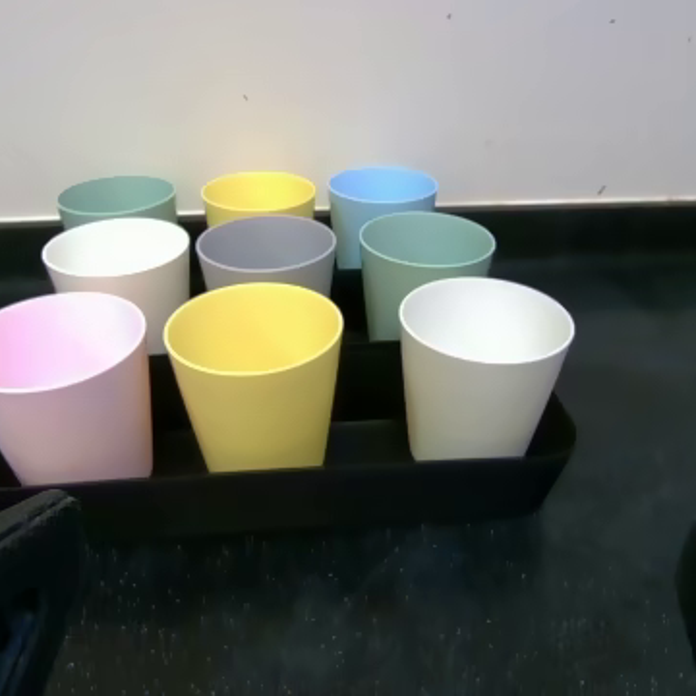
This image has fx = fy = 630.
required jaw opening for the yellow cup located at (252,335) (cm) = 6.4
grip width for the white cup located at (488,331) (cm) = 6.4
